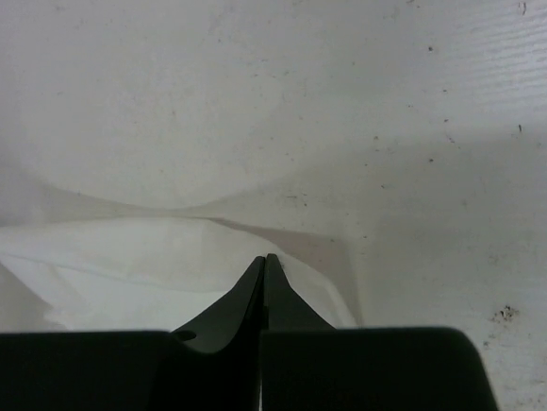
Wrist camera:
Query: How long would a straight line from the spot at (70, 213) to the spot at (546, 10) be? Answer in cm. Roughly is fine. Leave out the unit.
Result: 37
Query: Give me the depth of the spot at (19, 32). Answer in cm. Roughly is fine. Leave out the unit.
Result: 34
Query: Please tell me the depth of the spot at (514, 22) as seen from the camera. Answer in cm. Roughly is fine. Leave out the unit.
Result: 14
Query: What's the z-distance of the spot at (546, 10) from the camera? Answer in cm. Roughly is fine. Leave out the unit.
Result: 13
Query: For the spot at (349, 193) and the spot at (261, 221), whose distance to the camera is larger?
Result: spot at (261, 221)
Query: Camera distance of the spot at (70, 213)? Answer in cm. Roughly is fine. Leave out the unit.
Result: 35
Query: The spot at (349, 193) to the spot at (426, 28), how far? Answer in cm. Roughly is fine. Leave out the unit.
Result: 8
Query: How far is the spot at (426, 28) from where the picture was taken? Answer in cm. Roughly is fine. Leave out the unit.
Result: 16
